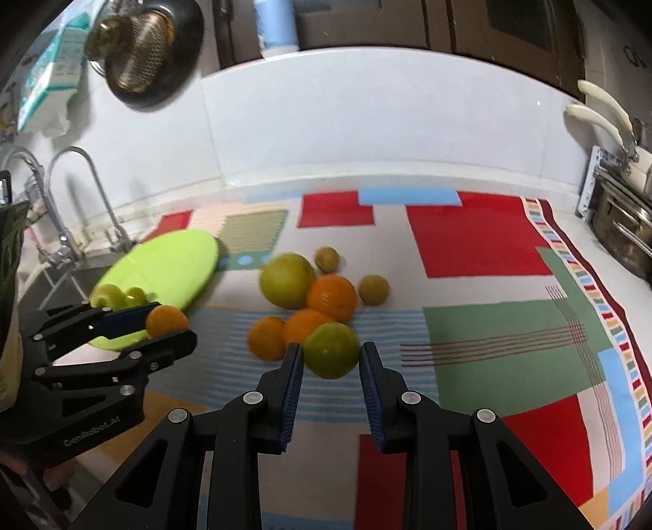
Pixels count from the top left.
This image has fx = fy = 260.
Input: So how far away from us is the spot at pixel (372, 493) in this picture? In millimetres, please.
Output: That's 103 millimetres.
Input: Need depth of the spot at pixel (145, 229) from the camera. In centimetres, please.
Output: Roughly 45.0 centimetres from the viewpoint.
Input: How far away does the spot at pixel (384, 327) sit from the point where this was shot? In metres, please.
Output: Its depth is about 0.203 metres.
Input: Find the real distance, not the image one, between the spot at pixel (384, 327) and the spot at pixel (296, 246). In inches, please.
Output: Best guess: 6.2 inches.
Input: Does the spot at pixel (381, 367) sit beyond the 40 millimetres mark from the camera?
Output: Yes.
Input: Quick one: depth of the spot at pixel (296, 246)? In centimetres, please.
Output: That's 31.2 centimetres.
